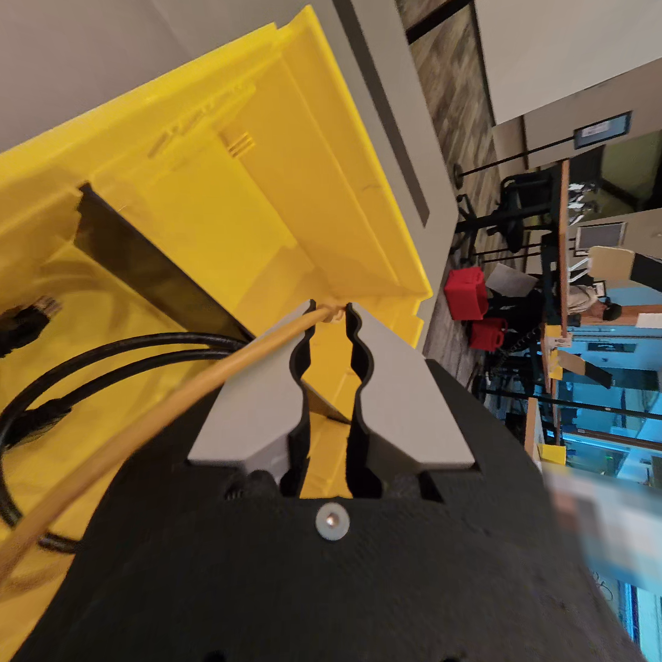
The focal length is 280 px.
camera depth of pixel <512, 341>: 128.1 in
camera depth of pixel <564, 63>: 122.3 in
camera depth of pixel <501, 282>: 125.0 in
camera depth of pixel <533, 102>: 136.8 in
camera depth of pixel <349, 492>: 7.4 in
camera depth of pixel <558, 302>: 90.6 in
